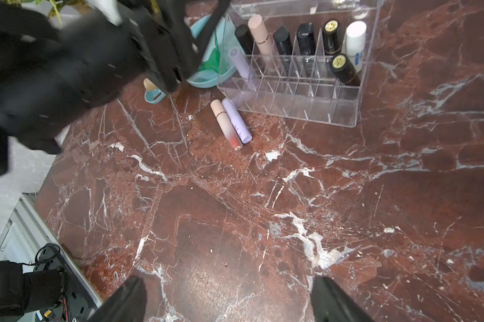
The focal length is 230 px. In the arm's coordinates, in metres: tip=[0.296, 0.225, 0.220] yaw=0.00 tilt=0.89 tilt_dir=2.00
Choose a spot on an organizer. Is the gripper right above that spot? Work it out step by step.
Organizer: pixel (296, 107)
Going straight down, the gripper lands at: (308, 254)
Error right in the picture ~ 0.004 m
Error up in the picture ~ 0.183 m
Picture right, in the arm's axes = (cos(yaw), sin(yaw)) = (cos(0.00), sin(0.00)) = (1.000, 0.000)
Picture up, in the arm's axes = (-sin(yaw), cos(yaw)) = (0.000, 1.000)
Move = error right * picture right + error up * picture up = 0.004 * (1.000, 0.000) + 0.183 * (0.000, 1.000) = (0.004, 0.183) m
Target = tip + move = (0.296, 0.225) + (0.004, 0.183) = (0.300, 0.408) m
Length of the move = sqrt(0.004**2 + 0.183**2) = 0.183 m
Lined up (within 0.02 m)? 0.183 >= 0.02, so no
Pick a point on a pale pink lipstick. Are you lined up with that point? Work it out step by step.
Pale pink lipstick: pixel (226, 123)
Going straight down, the gripper lands at: (308, 254)
Error right in the picture ~ -0.103 m
Error up in the picture ~ 0.176 m
Picture right, in the arm's axes = (cos(yaw), sin(yaw)) = (cos(0.00), sin(0.00)) = (1.000, 0.000)
Picture up, in the arm's axes = (-sin(yaw), cos(yaw)) = (0.000, 1.000)
Move = error right * picture right + error up * picture up = -0.103 * (1.000, 0.000) + 0.176 * (0.000, 1.000) = (-0.103, 0.176) m
Target = tip + move = (0.296, 0.225) + (-0.103, 0.176) = (0.193, 0.401) m
Length of the move = sqrt((-0.103)**2 + 0.176**2) = 0.204 m
Lined up (within 0.02 m)? 0.204 >= 0.02, so no
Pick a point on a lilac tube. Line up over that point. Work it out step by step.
Lilac tube: pixel (238, 64)
Going straight down, the gripper lands at: (308, 254)
Error right in the picture ~ -0.059 m
Error up in the picture ~ 0.229 m
Picture right, in the arm's axes = (cos(yaw), sin(yaw)) = (cos(0.00), sin(0.00)) = (1.000, 0.000)
Picture up, in the arm's axes = (-sin(yaw), cos(yaw)) = (0.000, 1.000)
Move = error right * picture right + error up * picture up = -0.059 * (1.000, 0.000) + 0.229 * (0.000, 1.000) = (-0.059, 0.229) m
Target = tip + move = (0.296, 0.225) + (-0.059, 0.229) = (0.237, 0.454) m
Length of the move = sqrt((-0.059)**2 + 0.229**2) = 0.236 m
Lined up to begin with (within 0.02 m)? 0.236 >= 0.02, so no
